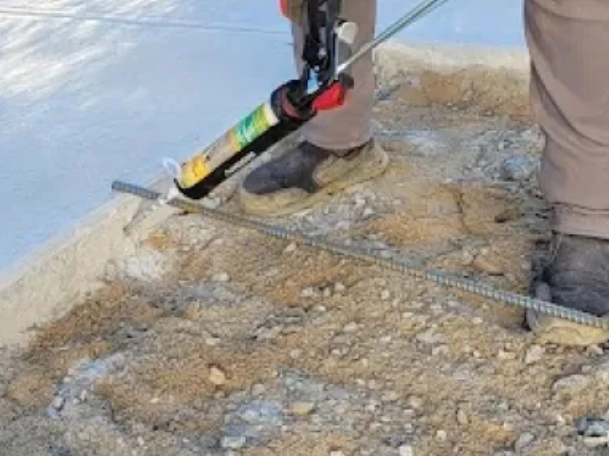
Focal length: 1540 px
depth at the work boot located at (308, 177) (metres): 2.32
measured depth of the metal caulk gun rod (metres): 2.12
distance from camera to the spot at (120, 158) (metres): 2.44
3D dist the metal caulk gun rod located at (439, 0) to the work boot located at (308, 177) (metres): 0.36
estimated depth of the spot at (254, 284) (metres): 2.14
